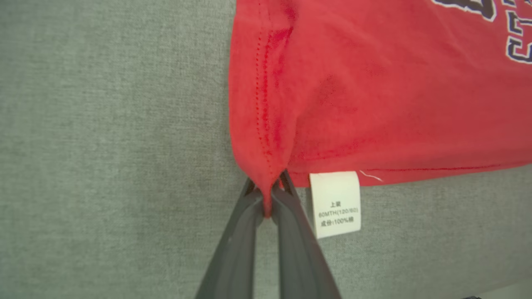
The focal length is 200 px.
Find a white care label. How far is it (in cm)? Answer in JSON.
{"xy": [335, 186], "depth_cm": 10.3}
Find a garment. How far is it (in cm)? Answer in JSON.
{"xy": [381, 86], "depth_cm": 11.7}
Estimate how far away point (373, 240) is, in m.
0.104
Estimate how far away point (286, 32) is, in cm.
10.8
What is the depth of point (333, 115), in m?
0.109
